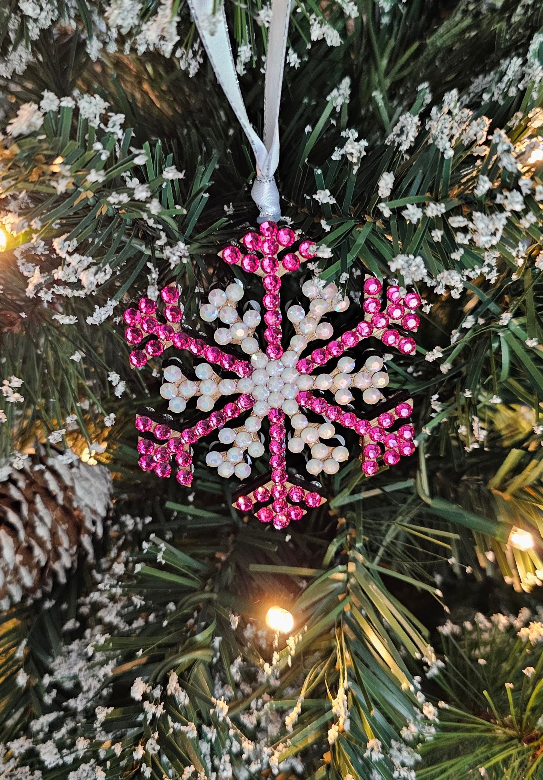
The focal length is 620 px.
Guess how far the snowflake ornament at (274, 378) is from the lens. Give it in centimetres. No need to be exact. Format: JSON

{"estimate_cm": 17}

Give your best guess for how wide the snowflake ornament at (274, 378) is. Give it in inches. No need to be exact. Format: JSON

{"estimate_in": 3}

